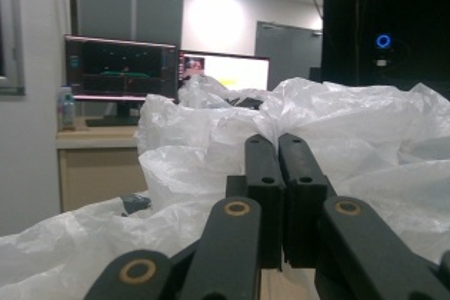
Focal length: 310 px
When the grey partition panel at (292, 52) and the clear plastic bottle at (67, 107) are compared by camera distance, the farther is the grey partition panel.
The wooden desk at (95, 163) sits 1443 mm from the camera.
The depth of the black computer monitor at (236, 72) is 1984 mm.
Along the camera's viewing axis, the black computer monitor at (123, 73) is 1760 mm out.
